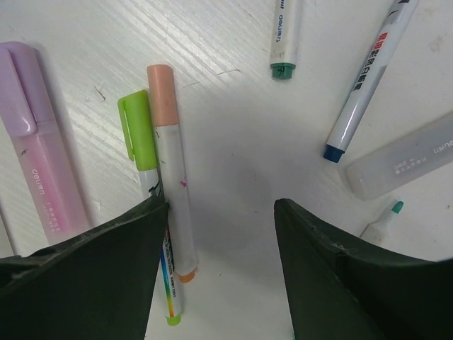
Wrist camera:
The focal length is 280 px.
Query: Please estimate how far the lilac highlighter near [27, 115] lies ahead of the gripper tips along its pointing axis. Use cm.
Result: Roughly 2.3cm ahead of the tips.
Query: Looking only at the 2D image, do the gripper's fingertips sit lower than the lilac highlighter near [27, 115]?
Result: Yes.
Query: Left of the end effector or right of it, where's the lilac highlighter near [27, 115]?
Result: My answer: left.
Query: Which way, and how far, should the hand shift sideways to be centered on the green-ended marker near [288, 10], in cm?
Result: Around 3.2cm to the right.
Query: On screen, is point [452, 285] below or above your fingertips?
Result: In the picture, point [452, 285] is below the fingertips.
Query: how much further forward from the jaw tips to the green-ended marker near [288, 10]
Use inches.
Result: About 2.3in, forward only.
